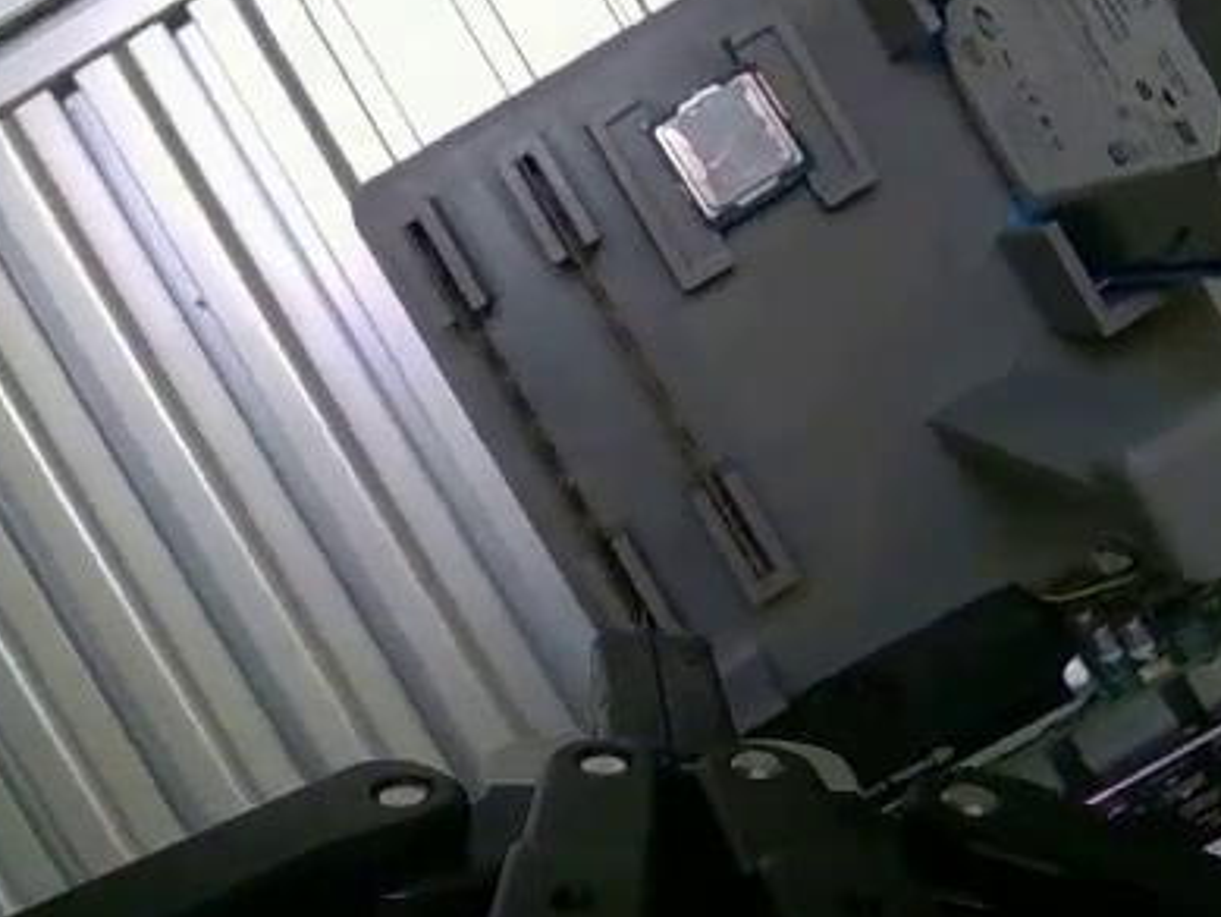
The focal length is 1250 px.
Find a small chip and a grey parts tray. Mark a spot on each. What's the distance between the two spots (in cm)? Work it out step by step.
Small chip: at (732, 152), depth ≈ 35.1 cm
Grey parts tray: at (698, 309), depth ≈ 36.3 cm
Offset in the image plane ≈ 4.5 cm
Depth offset = 36.3 - 35.1 = 1.2 cm
Distance = sqrt(offset in the image plane^2 + depth offset^2) = sqrt(4.5^2 + 1.2^2) = 4.7 cm
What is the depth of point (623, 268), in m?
0.36
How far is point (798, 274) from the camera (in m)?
0.36
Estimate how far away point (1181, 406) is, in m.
0.24
